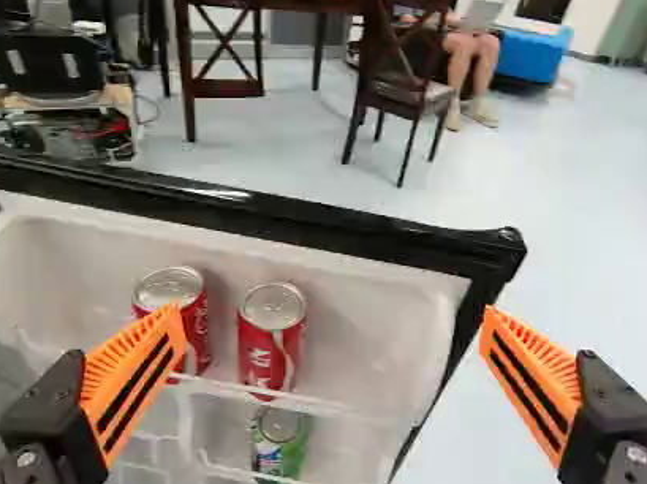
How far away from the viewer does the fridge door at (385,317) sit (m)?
0.32 m.
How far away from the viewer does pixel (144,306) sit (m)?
0.30 m.
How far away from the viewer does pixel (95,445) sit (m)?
0.12 m.
